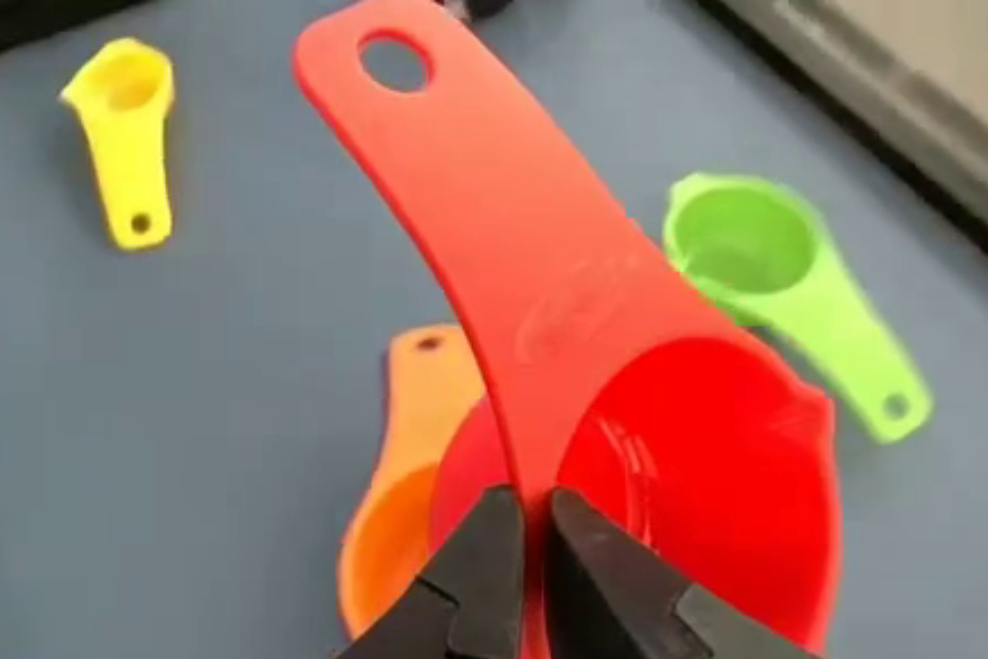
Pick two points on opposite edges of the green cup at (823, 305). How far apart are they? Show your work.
Actual size ≈ 13.4 cm
Edges: (678, 183), (929, 394)
Apparent size = √((929 − 678)² + (394 − 183)²) = 328 px
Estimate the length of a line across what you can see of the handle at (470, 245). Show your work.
Actual size ≈ 6.8 cm
Edges: (297, 50), (599, 390)
Apparent size = √((599 − 297)² + (390 − 50)²) = 455 px
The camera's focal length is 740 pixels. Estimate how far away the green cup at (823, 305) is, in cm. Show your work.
Distance = focal length × actual size / apparent size = 740 × 13.4 / 328 = 30.2 cm
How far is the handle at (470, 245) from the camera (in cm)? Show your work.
Distance = focal length × actual size / apparent size = 740 × 6.8 / 455 = 11.1 cm
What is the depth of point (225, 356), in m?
0.335
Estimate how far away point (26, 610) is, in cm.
28.3
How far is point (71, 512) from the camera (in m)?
0.302
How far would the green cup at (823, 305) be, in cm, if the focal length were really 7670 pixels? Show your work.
Distance = focal length × actual size / apparent size = 7670 × 13.4 / 328 = 313.3 cm
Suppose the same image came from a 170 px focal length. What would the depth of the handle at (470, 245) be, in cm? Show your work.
Distance = focal length × actual size / apparent size = 170 × 6.8 / 455 = 2.5 cm
